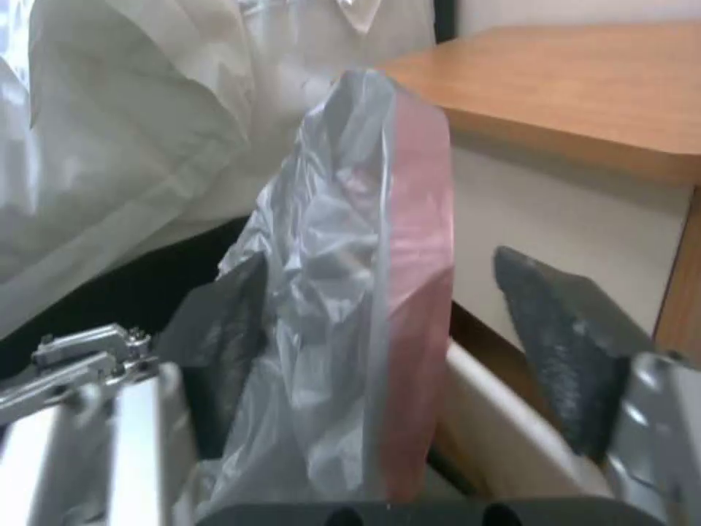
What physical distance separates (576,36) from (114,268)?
1.958ft

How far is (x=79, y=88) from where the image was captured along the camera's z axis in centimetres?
32.0

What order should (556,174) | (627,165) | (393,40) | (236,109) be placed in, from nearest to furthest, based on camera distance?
(627,165) → (556,174) → (236,109) → (393,40)

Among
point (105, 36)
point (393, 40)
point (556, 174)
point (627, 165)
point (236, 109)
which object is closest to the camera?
point (627, 165)

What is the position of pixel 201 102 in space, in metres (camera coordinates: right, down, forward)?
(-0.163, -0.130, 0.383)

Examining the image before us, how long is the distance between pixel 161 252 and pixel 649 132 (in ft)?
1.549

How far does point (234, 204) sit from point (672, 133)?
447 mm

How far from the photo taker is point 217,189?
0.460 m

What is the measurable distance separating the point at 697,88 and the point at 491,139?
0.132 meters

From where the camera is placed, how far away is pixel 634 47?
1.132 ft

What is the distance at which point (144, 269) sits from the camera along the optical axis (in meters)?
0.430

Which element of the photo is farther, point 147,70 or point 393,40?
point 393,40

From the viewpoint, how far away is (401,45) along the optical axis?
0.591 metres

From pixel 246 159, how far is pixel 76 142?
19.4cm

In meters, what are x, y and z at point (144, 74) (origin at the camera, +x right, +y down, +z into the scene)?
(-0.205, -0.139, 0.346)

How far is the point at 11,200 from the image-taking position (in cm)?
28.6

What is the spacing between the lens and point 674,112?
21.5cm

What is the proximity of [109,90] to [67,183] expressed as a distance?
7.7 centimetres

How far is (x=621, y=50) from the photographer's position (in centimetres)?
34.5

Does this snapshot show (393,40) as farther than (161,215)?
Yes

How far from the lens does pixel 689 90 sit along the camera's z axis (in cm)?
23.8

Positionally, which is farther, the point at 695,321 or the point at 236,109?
the point at 236,109

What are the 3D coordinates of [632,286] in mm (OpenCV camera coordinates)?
(188, 12, 233)
